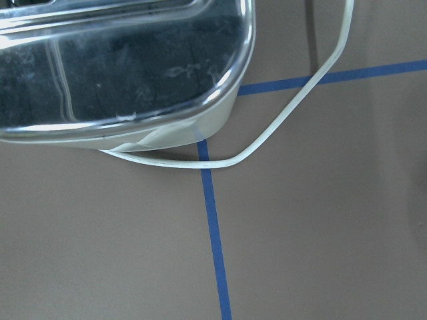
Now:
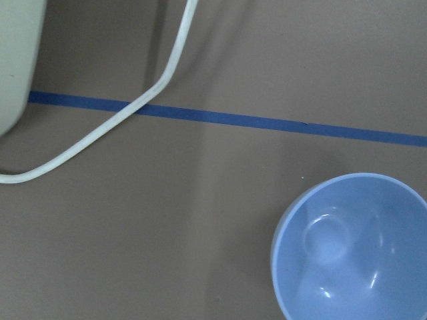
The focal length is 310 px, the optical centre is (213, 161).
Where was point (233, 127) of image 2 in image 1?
[394, 75]
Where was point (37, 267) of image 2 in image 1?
[265, 228]
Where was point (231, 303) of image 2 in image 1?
out of view
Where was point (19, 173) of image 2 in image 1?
[234, 156]
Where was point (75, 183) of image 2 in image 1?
[277, 154]
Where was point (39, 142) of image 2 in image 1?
[242, 127]
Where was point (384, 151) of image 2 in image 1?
out of view
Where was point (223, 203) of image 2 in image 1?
[402, 142]
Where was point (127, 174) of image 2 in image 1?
[317, 136]
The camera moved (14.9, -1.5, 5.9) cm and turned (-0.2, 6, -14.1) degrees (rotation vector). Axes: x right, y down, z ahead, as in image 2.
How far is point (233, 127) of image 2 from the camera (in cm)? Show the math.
Same point in image 1: (394, 75)
Lens distortion: small
Without the rotation = (394, 75) rotated by (0.2, -6, 14.1) degrees = (368, 119)
Parallax in x = 368 - 233 = 135 px
Pixels from centre = 368 - 213 = 155 px
Depth = (focal length × move right - pixels from centre × move ahead) / parallax = (310 × 14.9 - 155 × 5.9) / 135 = (4619 - 914.5) / 135 = 3704.5 / 135 = 27.4 cm
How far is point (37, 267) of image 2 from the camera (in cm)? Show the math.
Same point in image 1: (265, 228)
Lens distortion: small
Without the rotation = (265, 228) rotated by (0.2, -6, 14.1) degrees = (215, 233)
Parallax in x = 215 - 37 = 178 px
Pixels from centre = 215 - 213 = 2 px
Depth = (focal length × move right - pixels from centre × move ahead) / parallax = (310 × 14.9 - 2 × 5.9) / 178 = (4619 - 11.8) / 178 = 4607.2 / 178 = 25.9 cm
